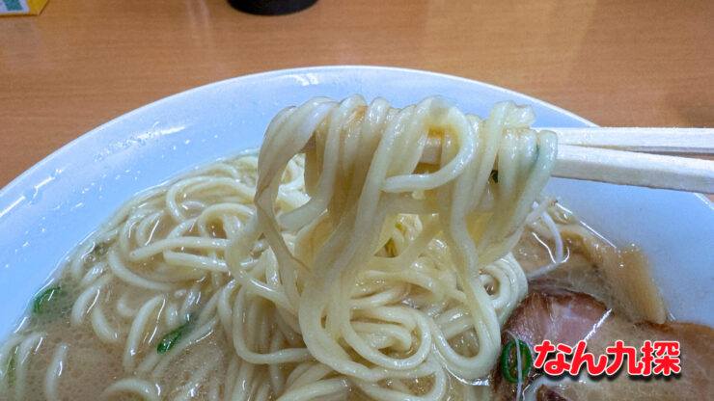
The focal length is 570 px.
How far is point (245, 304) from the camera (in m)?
0.15
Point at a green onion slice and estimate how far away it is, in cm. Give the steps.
Pixel: (508, 359)
Endpoints: (509, 381), (521, 340)
Apparent size = sqrt((521 - 509)^2 + (381 - 340)^2) = 43 px
Actual size ≈ 1.1 cm
Distance from the camera = focal length * actual size / apparent size = 570 * 1.1 / 43 = 14.6 cm
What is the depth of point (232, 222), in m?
0.18
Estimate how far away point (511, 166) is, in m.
0.11
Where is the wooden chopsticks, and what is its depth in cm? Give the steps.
Pixel: (642, 139)
Endpoints: (537, 129), (713, 143)
Apparent size = sqrt((713 - 537)^2 + (143 - 129)^2) = 177 px
Actual size ≈ 4.0 cm
Distance from the camera = focal length * actual size / apparent size = 570 * 4.0 / 177 = 12.9 cm
